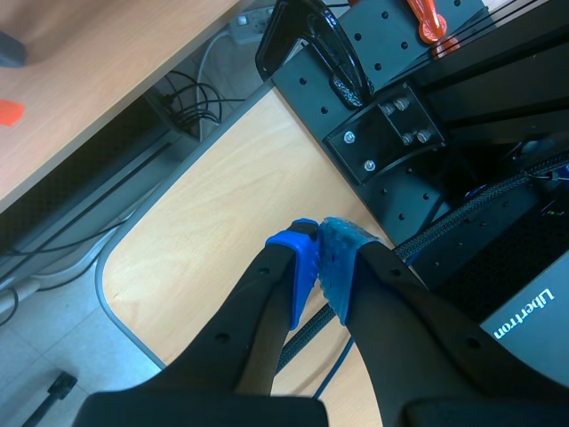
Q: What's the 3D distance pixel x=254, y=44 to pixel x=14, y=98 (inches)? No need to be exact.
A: 31 inches
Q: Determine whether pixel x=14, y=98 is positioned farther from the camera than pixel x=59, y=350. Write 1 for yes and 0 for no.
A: 0
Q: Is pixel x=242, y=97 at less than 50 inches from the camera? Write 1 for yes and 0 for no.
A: 1
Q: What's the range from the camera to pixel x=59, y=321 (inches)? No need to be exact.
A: 39 inches
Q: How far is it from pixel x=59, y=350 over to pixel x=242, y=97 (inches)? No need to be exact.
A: 35 inches
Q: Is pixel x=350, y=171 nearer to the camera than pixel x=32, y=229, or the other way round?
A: Pixel x=350, y=171
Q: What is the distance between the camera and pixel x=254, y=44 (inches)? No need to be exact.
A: 37 inches
